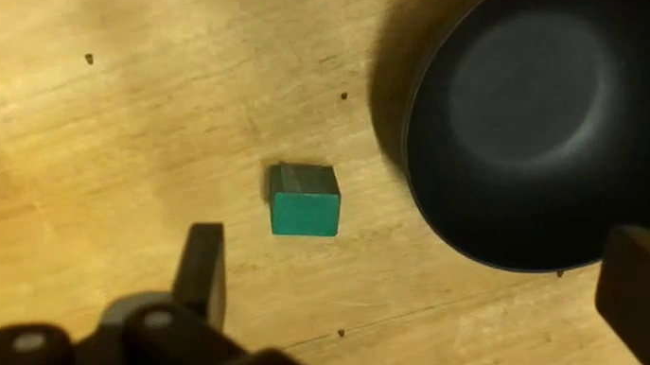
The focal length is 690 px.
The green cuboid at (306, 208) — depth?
396 millimetres
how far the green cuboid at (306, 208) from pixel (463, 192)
97 millimetres
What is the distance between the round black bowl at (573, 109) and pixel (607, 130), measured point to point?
24 millimetres
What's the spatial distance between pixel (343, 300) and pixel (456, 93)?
156 millimetres
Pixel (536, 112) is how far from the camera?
424 millimetres
